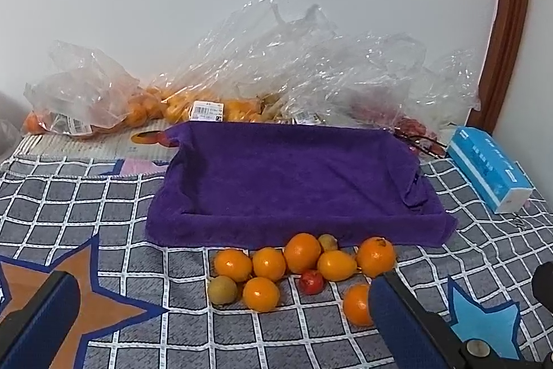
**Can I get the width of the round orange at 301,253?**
37 millimetres.

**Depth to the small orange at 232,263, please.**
320 millimetres.

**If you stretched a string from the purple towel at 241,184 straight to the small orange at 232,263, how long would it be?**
147 millimetres.

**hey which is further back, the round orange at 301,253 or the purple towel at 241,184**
The purple towel.

